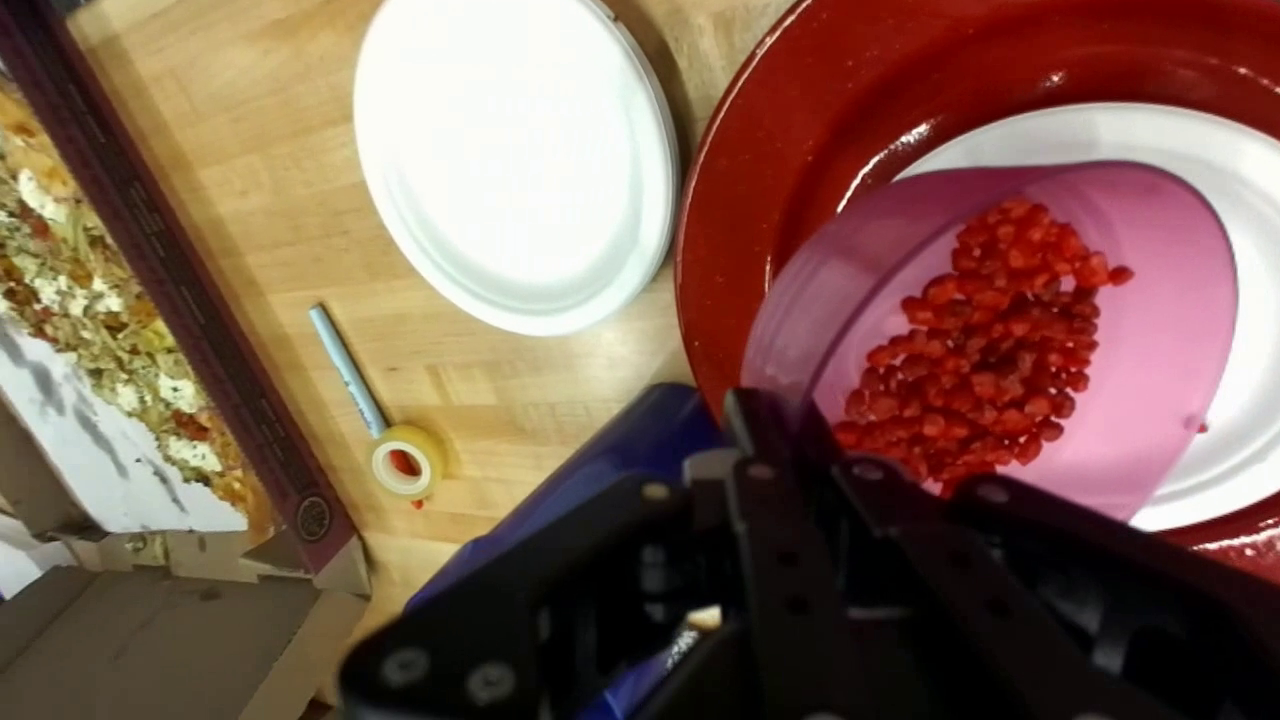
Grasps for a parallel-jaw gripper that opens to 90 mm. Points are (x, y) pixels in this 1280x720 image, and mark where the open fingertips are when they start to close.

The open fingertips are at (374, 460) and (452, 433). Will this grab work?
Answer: Yes

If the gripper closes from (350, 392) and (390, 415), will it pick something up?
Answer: No

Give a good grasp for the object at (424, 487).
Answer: [[398, 411], [415, 502]]

